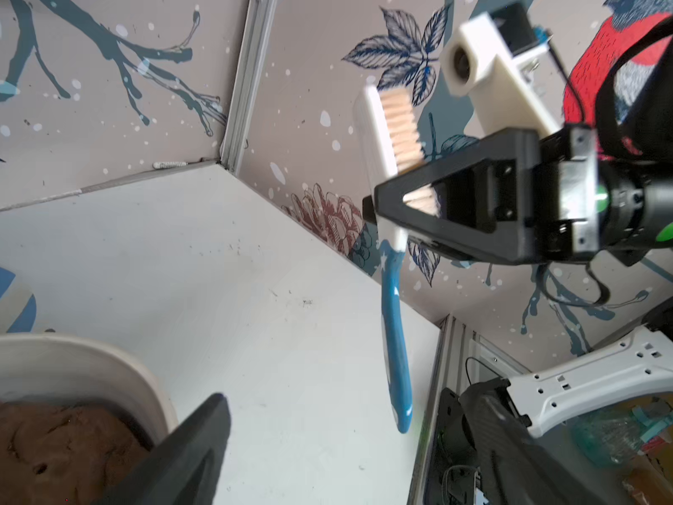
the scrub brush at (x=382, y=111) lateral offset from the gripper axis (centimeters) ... right: 1.6
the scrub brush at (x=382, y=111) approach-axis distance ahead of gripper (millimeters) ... 113
